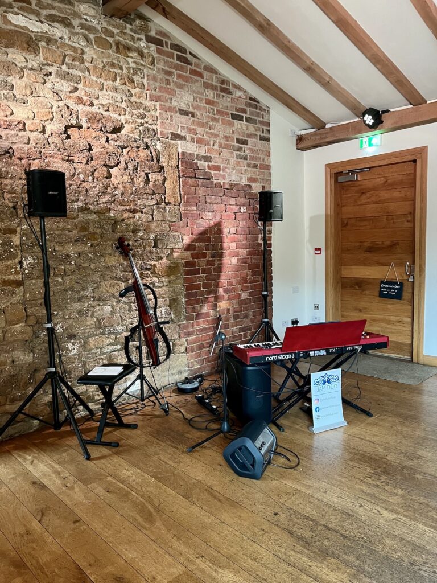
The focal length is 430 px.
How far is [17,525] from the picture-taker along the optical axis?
2258 millimetres

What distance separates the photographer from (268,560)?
1944mm

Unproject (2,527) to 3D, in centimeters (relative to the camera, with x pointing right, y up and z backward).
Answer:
(-114, -124, -224)

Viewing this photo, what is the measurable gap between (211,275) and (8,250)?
211cm

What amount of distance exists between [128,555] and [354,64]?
451 cm

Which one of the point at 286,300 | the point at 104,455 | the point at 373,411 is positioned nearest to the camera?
the point at 104,455

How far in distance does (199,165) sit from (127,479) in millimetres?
3100

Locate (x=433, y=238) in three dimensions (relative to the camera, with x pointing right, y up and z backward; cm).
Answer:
(236, 58, -469)

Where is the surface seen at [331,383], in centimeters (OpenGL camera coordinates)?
(86, -70, -326)

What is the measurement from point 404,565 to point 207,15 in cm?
438

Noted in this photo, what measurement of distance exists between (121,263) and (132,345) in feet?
2.52

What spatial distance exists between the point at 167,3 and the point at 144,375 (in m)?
3.40

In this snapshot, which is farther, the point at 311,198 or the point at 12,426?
the point at 311,198

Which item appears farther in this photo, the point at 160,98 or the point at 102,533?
the point at 160,98

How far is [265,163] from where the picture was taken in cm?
525

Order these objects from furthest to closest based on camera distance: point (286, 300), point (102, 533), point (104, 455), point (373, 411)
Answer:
point (286, 300) > point (373, 411) > point (104, 455) > point (102, 533)

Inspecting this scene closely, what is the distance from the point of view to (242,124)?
16.2 ft

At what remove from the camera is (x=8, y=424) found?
3111mm

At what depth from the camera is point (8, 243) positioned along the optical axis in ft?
10.6

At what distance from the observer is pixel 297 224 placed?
18.8 ft

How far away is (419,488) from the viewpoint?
97.7 inches

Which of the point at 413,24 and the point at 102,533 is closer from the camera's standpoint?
the point at 102,533

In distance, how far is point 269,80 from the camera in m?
4.77
